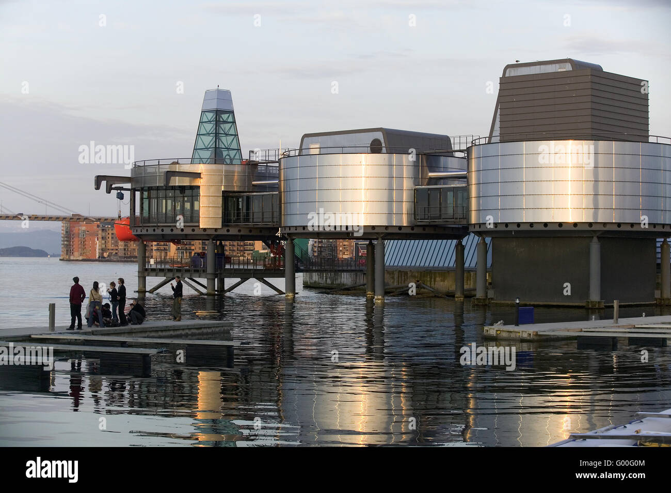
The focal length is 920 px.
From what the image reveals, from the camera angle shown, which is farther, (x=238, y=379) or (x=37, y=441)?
(x=238, y=379)

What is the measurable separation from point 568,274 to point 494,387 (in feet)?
148

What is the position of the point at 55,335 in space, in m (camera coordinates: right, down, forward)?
(-10.92, 3.45, 36.06)

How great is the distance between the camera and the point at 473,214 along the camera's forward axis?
71.4 m

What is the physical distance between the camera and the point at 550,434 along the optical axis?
19.7 meters

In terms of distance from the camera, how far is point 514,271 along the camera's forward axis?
240 ft

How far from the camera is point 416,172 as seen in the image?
259 feet

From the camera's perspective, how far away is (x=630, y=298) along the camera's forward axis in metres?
72.8

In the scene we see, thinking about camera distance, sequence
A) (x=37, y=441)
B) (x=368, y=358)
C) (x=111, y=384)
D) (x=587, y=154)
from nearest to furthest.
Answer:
(x=37, y=441) < (x=111, y=384) < (x=368, y=358) < (x=587, y=154)

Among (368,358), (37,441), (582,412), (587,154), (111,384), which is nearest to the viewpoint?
(37,441)

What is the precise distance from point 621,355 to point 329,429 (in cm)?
1950

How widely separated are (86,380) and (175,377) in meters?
2.74

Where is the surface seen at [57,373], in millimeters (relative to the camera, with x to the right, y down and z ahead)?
(-9016, 4127, 30000)

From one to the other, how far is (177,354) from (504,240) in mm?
43447

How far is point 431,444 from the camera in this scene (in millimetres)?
18875

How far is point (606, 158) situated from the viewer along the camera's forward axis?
6731 centimetres

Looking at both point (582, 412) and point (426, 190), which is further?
point (426, 190)

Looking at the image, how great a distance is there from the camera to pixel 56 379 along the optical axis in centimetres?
2881

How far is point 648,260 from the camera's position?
7456cm

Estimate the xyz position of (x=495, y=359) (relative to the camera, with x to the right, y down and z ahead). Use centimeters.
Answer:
(597, 420, 3444)

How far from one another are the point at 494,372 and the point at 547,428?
397 inches

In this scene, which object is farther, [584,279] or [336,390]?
[584,279]
